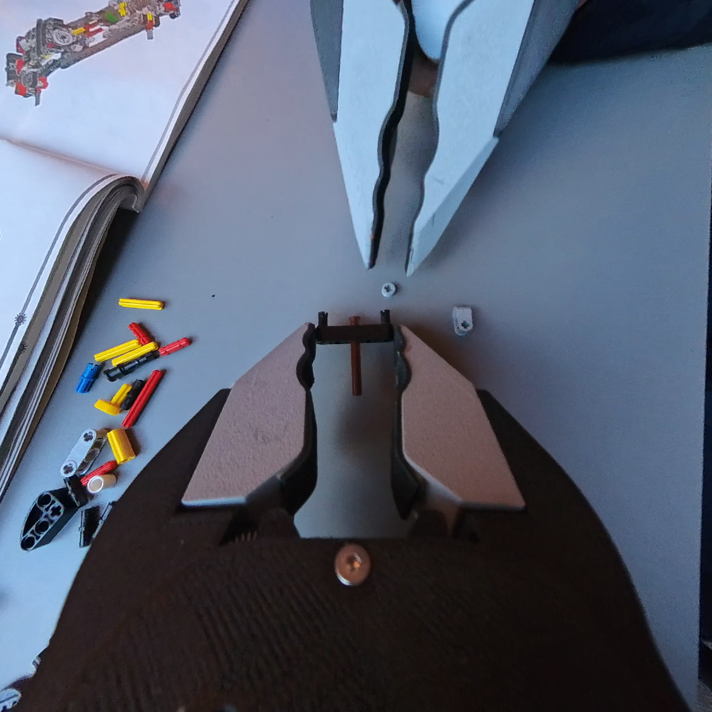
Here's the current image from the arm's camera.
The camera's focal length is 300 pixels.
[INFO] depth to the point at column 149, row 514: 2.4 in
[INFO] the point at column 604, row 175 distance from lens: 7.3 in
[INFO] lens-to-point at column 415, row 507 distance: 2.9 in
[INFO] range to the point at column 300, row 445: 3.0 in
